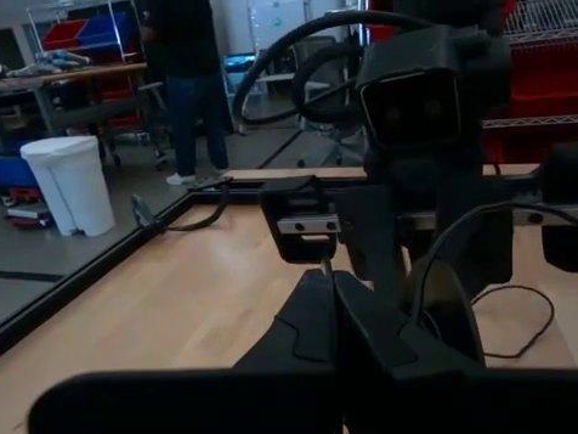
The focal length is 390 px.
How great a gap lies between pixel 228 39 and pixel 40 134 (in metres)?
2.511

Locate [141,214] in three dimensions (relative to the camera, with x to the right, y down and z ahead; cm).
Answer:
(-21.5, -0.3, 57.8)

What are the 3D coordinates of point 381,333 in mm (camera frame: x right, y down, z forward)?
(16, 21, 69)

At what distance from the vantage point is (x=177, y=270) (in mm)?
471

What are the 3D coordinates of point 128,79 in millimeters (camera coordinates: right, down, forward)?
(-1428, -1217, 3518)

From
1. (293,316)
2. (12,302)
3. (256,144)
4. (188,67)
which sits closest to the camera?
(293,316)

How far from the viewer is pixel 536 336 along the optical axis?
302mm

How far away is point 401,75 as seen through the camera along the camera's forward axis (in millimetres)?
166

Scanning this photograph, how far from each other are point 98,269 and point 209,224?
165 millimetres

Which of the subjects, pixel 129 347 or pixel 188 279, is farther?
pixel 188 279

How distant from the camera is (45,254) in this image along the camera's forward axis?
2.464 metres

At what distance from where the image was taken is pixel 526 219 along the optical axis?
17.6cm

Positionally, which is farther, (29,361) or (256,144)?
(256,144)

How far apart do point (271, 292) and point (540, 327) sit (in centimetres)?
24.3

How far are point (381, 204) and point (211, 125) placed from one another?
3.432 m

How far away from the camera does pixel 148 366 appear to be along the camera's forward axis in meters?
0.329

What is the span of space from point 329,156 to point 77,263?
78.62 inches

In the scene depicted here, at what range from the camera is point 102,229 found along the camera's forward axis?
268.6 cm

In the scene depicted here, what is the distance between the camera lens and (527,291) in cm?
35.4

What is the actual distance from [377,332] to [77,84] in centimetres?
400.4

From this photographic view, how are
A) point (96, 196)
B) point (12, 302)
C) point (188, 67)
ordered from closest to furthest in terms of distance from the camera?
point (12, 302) → point (96, 196) → point (188, 67)

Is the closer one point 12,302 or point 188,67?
point 12,302

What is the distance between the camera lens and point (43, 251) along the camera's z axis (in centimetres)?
252.6
